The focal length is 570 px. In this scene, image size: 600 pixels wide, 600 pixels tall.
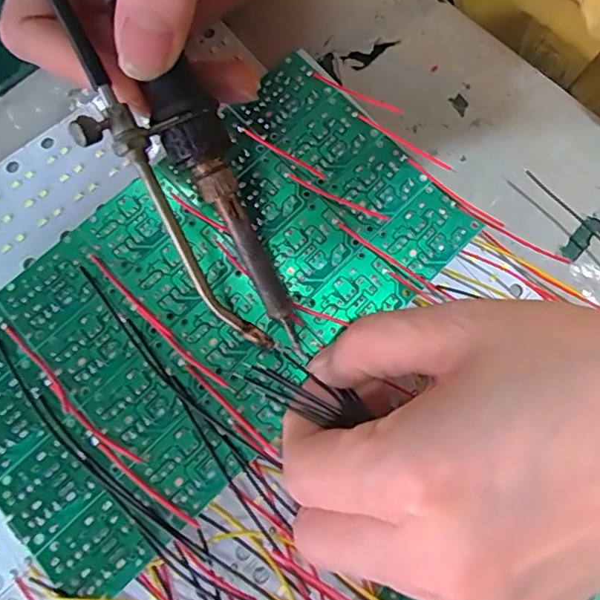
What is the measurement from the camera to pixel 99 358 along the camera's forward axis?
0.20 m

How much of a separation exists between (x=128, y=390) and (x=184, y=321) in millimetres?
28

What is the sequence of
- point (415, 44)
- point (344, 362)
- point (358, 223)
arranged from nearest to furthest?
point (344, 362) < point (358, 223) < point (415, 44)

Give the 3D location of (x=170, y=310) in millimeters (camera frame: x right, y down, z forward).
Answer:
(-42, 1, 204)

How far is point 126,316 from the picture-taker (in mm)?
205

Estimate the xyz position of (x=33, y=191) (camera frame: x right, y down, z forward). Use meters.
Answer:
(-0.100, -0.044, 0.233)

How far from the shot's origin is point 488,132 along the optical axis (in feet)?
0.71

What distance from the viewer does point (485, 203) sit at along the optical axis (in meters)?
0.21

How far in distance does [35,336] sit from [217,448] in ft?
0.24

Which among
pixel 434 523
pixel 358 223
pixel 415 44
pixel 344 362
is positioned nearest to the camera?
pixel 434 523

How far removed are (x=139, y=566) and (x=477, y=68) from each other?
21.4 cm

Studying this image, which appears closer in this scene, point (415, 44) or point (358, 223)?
point (358, 223)

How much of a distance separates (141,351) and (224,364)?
0.03m

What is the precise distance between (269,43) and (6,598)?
0.21 meters

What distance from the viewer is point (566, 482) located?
12.2cm

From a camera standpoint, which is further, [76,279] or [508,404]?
[76,279]

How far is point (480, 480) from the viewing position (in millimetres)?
122

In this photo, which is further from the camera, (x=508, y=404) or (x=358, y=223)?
(x=358, y=223)

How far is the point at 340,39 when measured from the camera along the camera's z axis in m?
0.23

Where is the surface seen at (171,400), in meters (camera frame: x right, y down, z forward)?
(-0.039, 0.030, 0.199)

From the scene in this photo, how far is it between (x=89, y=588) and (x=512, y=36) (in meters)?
0.27

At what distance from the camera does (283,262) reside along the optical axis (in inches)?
7.97

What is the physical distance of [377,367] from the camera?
0.16 metres
